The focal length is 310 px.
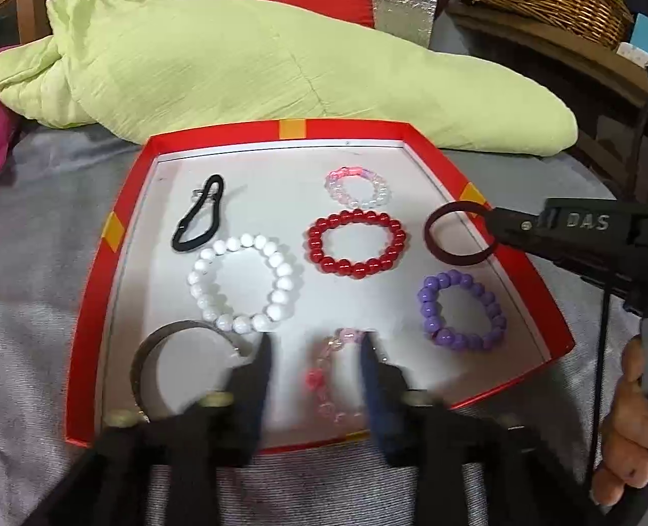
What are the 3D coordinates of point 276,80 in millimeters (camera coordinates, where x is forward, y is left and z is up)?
(274, 47, 185)

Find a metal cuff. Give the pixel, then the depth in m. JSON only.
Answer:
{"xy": [146, 360], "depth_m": 0.139}

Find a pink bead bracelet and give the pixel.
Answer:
(322,378)

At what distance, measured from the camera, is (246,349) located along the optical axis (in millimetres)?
150

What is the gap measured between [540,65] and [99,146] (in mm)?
1184

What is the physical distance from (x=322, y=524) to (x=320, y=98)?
13.46 inches

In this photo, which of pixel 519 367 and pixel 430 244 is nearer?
pixel 519 367

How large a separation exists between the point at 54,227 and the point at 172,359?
193 millimetres

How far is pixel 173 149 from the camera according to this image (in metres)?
0.259

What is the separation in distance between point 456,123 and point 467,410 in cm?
30.5

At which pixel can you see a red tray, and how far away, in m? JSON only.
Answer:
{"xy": [91, 298], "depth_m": 0.137}

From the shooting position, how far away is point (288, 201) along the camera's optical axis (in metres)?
0.229

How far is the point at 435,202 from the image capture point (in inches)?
9.71

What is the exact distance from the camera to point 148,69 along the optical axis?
22.9cm

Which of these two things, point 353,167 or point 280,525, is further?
point 353,167

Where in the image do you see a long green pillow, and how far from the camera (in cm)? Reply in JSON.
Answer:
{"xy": [262, 65], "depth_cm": 26.3}

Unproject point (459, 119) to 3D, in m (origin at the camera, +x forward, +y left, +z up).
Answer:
(0.309, -0.158, 0.165)

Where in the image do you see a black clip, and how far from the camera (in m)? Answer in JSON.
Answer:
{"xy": [199, 220], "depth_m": 0.210}

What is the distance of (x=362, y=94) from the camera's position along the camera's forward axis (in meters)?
0.295

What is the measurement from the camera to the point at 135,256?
7.25 inches

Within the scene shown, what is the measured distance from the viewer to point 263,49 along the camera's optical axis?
255 millimetres
